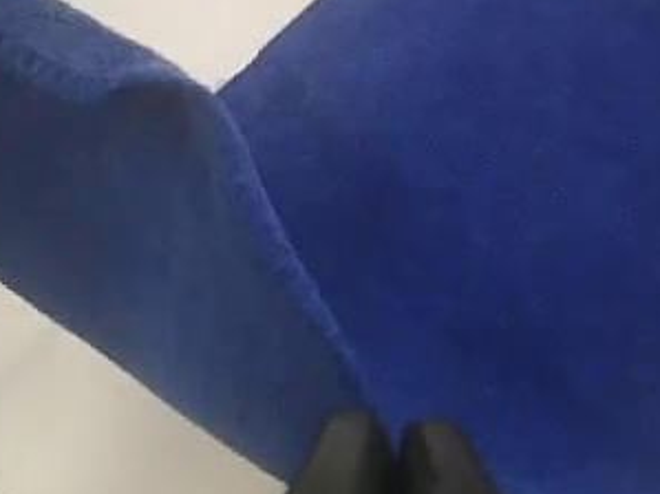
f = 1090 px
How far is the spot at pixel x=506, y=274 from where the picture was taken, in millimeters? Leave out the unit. 440
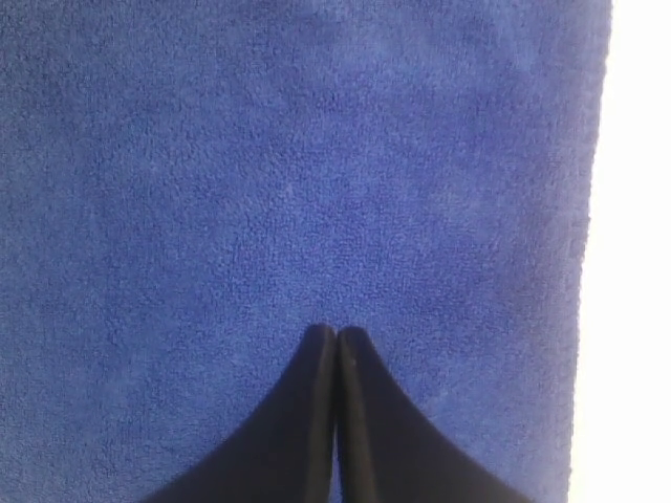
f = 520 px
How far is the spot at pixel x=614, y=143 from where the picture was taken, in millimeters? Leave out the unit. 144
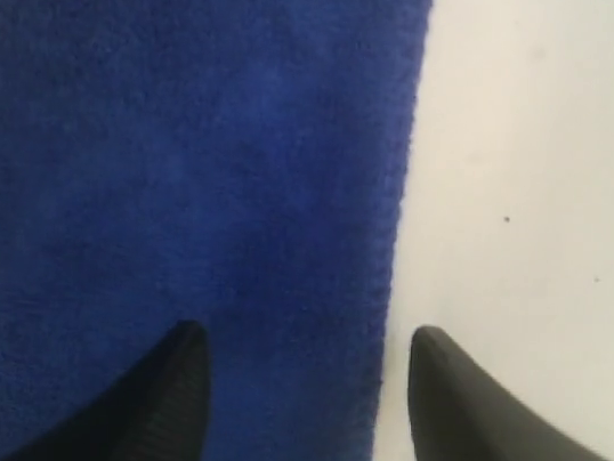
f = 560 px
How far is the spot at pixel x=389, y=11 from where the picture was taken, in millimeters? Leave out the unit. 111
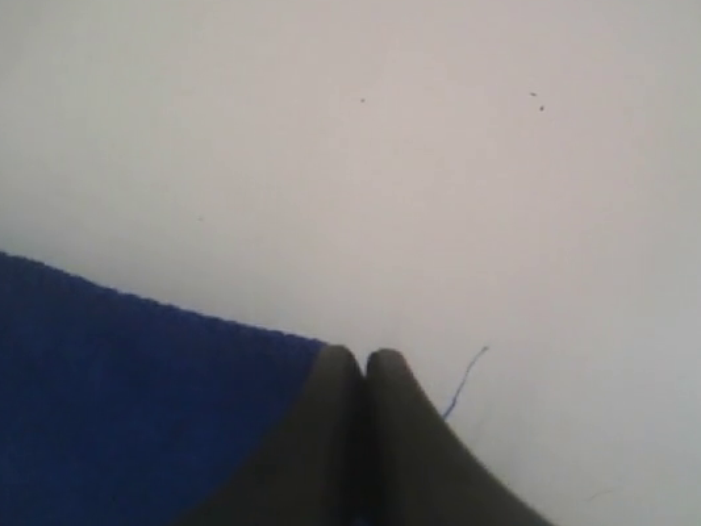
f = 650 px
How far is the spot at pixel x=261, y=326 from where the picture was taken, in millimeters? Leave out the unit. 185
